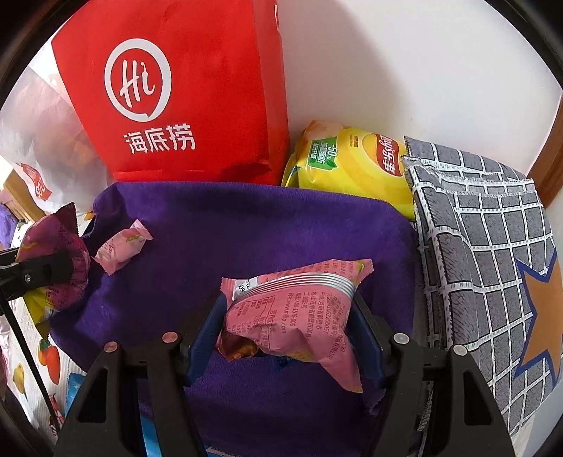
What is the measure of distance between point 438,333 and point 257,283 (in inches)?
5.65

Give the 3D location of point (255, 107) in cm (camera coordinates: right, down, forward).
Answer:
(-2.1, -9.2, 13.0)

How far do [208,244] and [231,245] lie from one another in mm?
23

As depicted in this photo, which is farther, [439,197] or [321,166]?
[321,166]

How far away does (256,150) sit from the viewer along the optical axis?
16.4 centimetres

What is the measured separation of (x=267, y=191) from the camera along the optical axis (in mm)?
190

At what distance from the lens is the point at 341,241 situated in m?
0.183

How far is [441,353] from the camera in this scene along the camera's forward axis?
6.3cm

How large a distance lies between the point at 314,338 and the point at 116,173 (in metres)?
0.294

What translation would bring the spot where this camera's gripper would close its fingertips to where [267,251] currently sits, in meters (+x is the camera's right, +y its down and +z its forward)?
(-0.016, -0.026, 0.058)

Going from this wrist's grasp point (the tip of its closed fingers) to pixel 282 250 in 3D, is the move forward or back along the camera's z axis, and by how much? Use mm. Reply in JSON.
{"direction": "forward", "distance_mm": 57}

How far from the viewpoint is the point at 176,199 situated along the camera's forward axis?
0.682 ft

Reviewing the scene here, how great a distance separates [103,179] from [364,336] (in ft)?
1.160

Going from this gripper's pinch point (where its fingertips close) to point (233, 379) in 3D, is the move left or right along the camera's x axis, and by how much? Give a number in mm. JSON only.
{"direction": "left", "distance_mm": 39}

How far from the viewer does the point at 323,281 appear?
0.313 ft

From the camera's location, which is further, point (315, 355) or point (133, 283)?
point (133, 283)

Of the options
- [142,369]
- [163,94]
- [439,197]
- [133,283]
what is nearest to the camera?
[142,369]

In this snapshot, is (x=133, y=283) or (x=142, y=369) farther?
(x=133, y=283)

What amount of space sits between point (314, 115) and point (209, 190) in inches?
6.17

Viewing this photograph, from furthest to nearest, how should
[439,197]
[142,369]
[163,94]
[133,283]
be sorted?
[133,283]
[439,197]
[163,94]
[142,369]

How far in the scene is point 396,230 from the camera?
0.163 m

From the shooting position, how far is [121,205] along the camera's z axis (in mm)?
219

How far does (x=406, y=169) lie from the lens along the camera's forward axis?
0.164 metres

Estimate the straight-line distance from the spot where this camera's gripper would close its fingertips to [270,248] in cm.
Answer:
6.7

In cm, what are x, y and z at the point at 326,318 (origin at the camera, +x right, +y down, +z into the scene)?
(1.6, 3.1, 8.0)

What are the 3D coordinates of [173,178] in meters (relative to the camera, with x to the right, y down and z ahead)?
(-0.120, -0.065, 0.203)

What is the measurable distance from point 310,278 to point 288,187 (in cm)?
11.1
